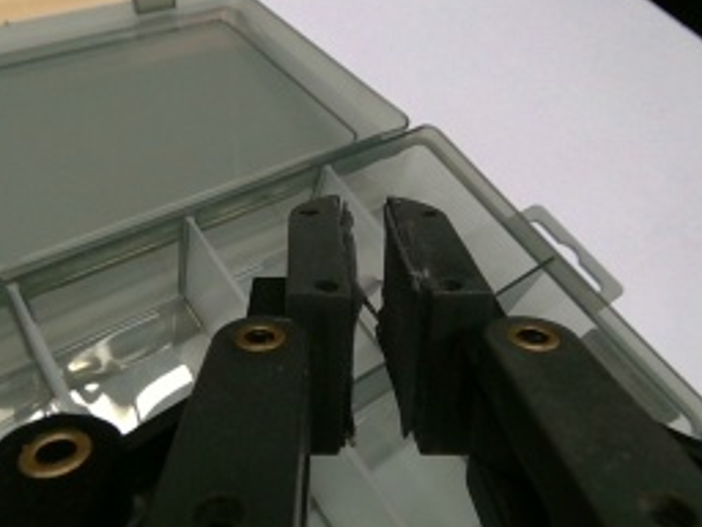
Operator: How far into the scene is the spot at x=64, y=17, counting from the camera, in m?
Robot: 0.251 metres.
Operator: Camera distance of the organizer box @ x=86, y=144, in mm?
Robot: 215 millimetres from the camera.
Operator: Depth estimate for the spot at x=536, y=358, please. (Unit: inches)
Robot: I'd say 2.8 inches.
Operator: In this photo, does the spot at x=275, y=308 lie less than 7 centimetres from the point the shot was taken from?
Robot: No.
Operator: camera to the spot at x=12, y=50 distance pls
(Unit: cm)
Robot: It's 23.5 centimetres away.
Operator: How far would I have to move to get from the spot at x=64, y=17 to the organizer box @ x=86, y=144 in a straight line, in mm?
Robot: Straight line: 78 millimetres.
